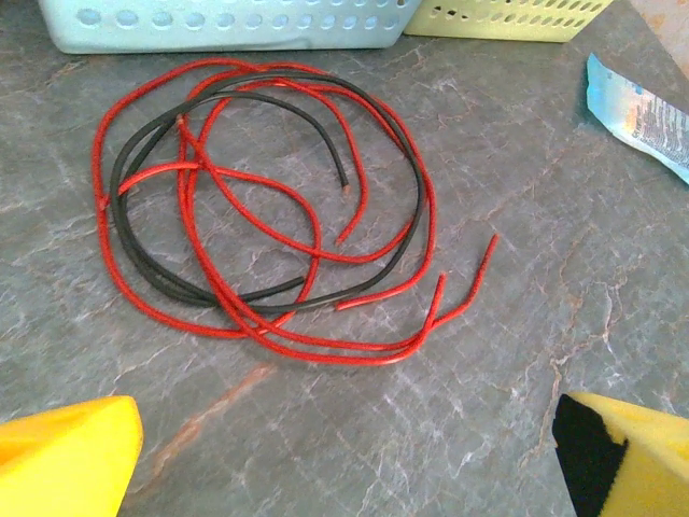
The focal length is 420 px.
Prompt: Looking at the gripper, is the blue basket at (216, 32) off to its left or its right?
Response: For the blue basket at (216, 32), it's left.

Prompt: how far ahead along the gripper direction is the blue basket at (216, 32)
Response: Around 166 millimetres to go.

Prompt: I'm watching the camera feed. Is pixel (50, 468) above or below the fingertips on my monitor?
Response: Pixel (50, 468) appears below the fingertips in the picture.

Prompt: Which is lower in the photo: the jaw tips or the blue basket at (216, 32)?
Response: In the photo, the jaw tips appear lower than the blue basket at (216, 32).

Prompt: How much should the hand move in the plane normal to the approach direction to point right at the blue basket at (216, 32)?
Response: The gripper should go 64 millimetres left and 82 millimetres up.

